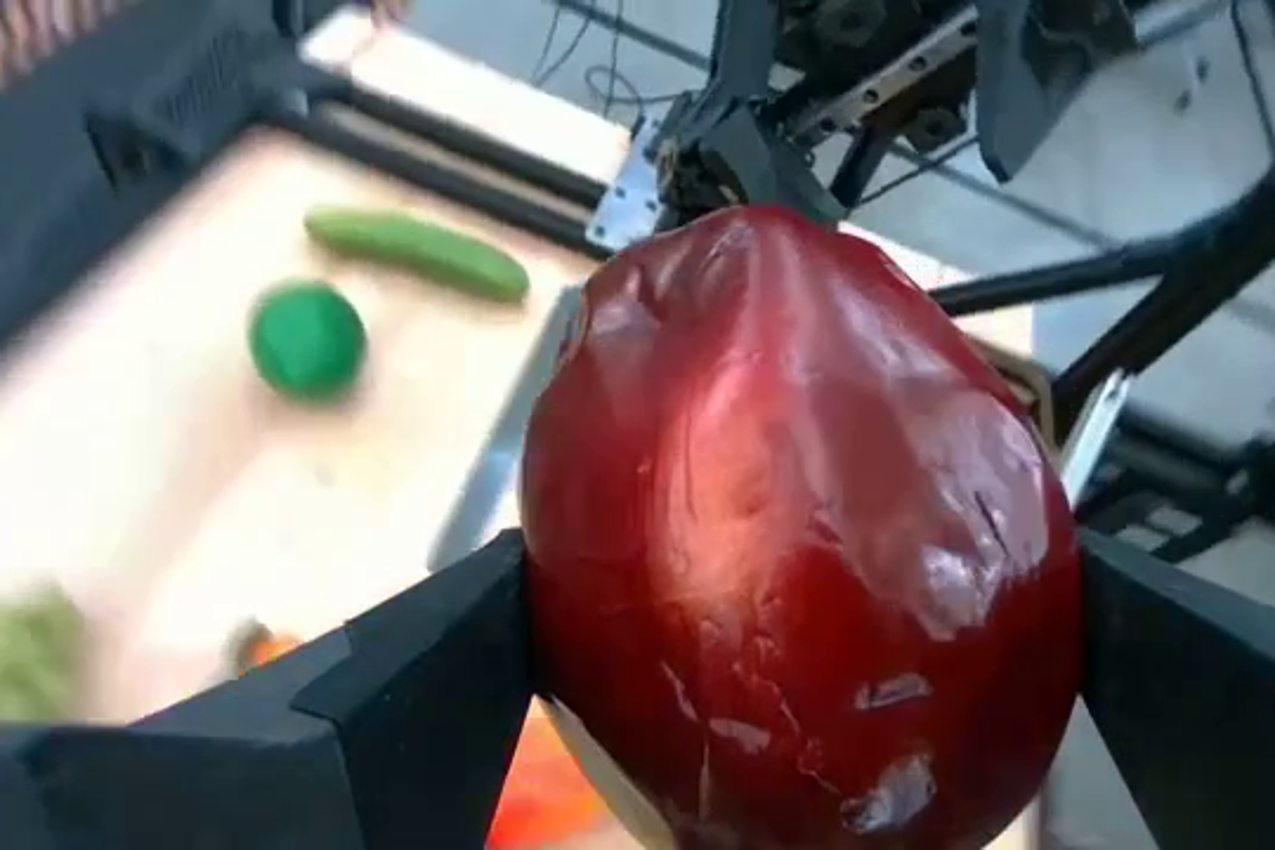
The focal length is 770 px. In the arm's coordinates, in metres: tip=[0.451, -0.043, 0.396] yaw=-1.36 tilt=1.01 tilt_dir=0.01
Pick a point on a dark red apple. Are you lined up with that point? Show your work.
Dark red apple: pixel (801, 539)
Where the gripper would land, going straight down: (806, 565)
Offset right in the picture ≈ -0.013 m
Offset up in the picture ≈ -0.013 m (measured parallel to the ground, though from here the point appears above the landing spot)
Picture right, in the arm's axes = (cos(yaw), sin(yaw)) = (cos(-1.36), sin(-1.36)) = (0.209, -0.978)
Picture up, in the arm's axes = (-sin(yaw), cos(yaw)) = (0.978, 0.209)
Move = offset right × picture right + offset up × picture up = -0.013 × (0.209, -0.978) + (-0.013) × (0.978, 0.209) = (-0.015, 0.010) m
Target = tip + move = (0.451, -0.043) + (-0.015, 0.010) = (0.436, -0.033) m
Length of the move = √((-0.015)² + 0.010²) = 0.018 m
Lined up (within 0.02 m)? 0.018 < 0.02, so yes
